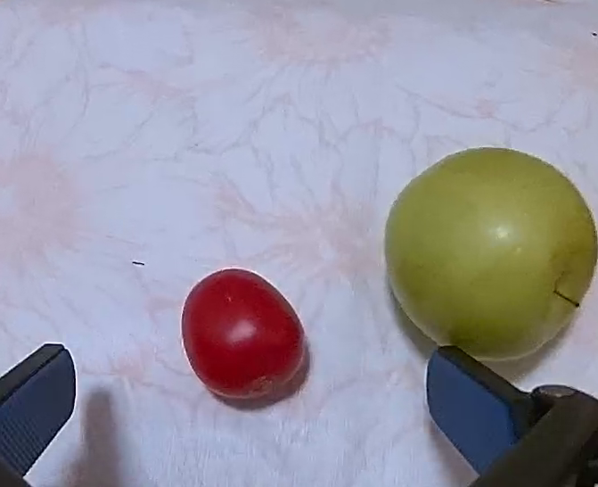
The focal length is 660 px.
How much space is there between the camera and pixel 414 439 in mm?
171

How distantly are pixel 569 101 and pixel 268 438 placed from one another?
15.5cm

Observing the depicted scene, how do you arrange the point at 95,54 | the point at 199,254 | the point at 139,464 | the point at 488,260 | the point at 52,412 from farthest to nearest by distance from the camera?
the point at 95,54, the point at 199,254, the point at 139,464, the point at 488,260, the point at 52,412

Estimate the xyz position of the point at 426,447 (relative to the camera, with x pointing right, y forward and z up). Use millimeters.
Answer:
(34, 170, -54)

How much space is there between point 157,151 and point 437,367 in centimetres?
11.8

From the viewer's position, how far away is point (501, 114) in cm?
21.9

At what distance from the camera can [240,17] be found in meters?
0.241

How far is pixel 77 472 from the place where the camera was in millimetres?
165

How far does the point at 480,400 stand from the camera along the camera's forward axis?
4.66 inches

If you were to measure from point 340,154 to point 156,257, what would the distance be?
0.219 ft

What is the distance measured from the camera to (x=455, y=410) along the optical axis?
5.11 inches

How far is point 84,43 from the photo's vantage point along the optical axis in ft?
0.775

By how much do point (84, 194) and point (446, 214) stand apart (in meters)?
0.116

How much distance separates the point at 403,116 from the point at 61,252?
0.119 metres

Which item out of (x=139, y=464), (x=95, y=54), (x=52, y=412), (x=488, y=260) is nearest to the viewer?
(x=52, y=412)

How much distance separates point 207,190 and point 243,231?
19 mm

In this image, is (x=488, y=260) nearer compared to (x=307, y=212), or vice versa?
(x=488, y=260)

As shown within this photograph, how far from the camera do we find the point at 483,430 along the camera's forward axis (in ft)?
0.383

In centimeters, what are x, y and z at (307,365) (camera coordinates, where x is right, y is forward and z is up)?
(0.2, 18.1, -3.3)

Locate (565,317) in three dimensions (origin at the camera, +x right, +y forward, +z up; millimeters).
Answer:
(66, 155, -19)

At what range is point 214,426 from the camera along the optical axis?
0.566 ft

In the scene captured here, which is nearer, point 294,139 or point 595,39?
point 294,139

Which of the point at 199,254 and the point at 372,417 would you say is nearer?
the point at 372,417
